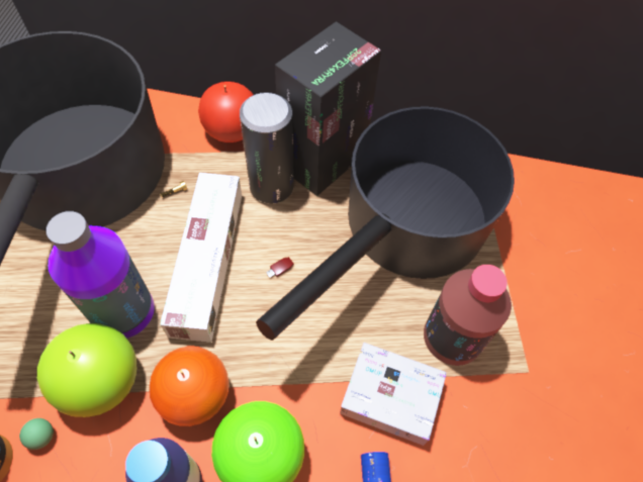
<question>What distance is the spot at pixel (240, 474) from the camera at (cm)?</question>
<answer>46.1 cm or so.</answer>
<question>Need depth of the bottle seen at (98, 274) from the camera. (in cm)</question>
<answer>The depth is 48.1 cm.</answer>
<question>What's the distance to the spot at pixel (48, 174) from the camera position (cm)?</question>
<answer>Approximately 54.9 cm.</answer>
<question>Distance of the box seen at (393, 394) from the lens (cm)?</question>
<answer>The depth is 53.5 cm.</answer>
<question>How far from the box seen at (393, 394) is the spot at pixel (202, 315) (cm)?</question>
<answer>~20.0 cm</answer>
<question>which is nearer, the spot at pixel (209, 220) or the spot at pixel (59, 463)</question>
<answer>The spot at pixel (59, 463), it seems.</answer>
<question>please estimate depth for the can seen at (268, 147)
(in cm)</question>
<answer>I'd estimate 57.8 cm.</answer>
